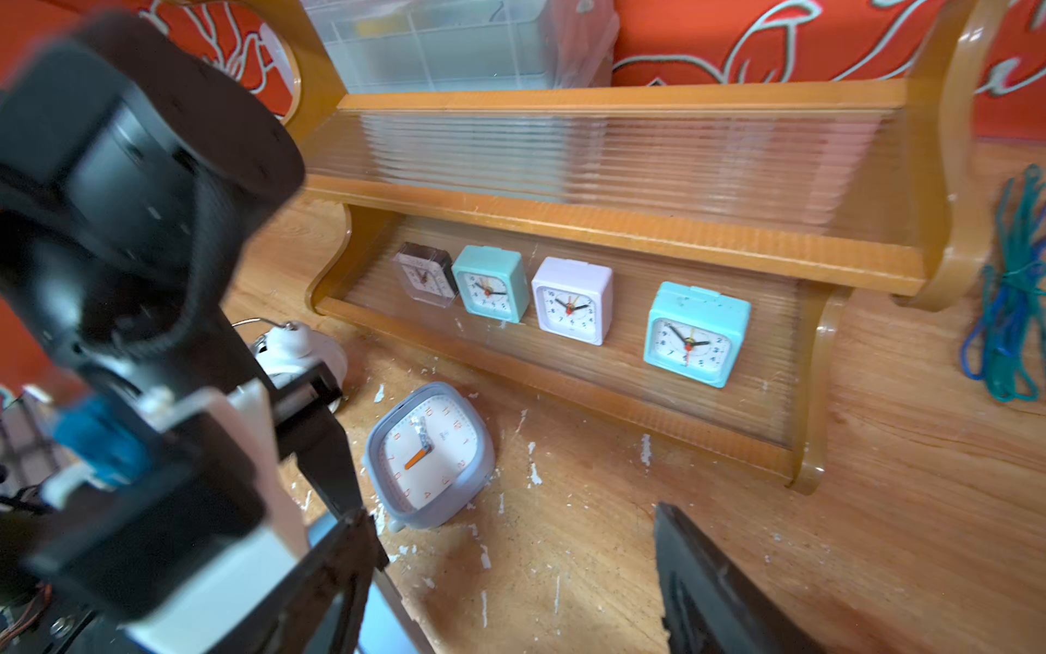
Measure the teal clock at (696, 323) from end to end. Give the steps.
Actual size ≈ 6.5 cm
Edge pixels: (680, 374), (708, 290)
Size in pixels = √((708 - 680)² + (374 - 290)²) = 89 px
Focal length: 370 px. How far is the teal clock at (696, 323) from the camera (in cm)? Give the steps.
Depth = focal length · actual size / size in pixels = 370 · 6.5 / 89 = 27.0 cm
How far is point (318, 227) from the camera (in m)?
0.58
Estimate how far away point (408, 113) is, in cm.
36.0
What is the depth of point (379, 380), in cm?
38.4
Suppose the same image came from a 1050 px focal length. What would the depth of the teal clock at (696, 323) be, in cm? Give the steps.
Depth = focal length · actual size / size in pixels = 1050 · 6.5 / 89 = 76.7 cm
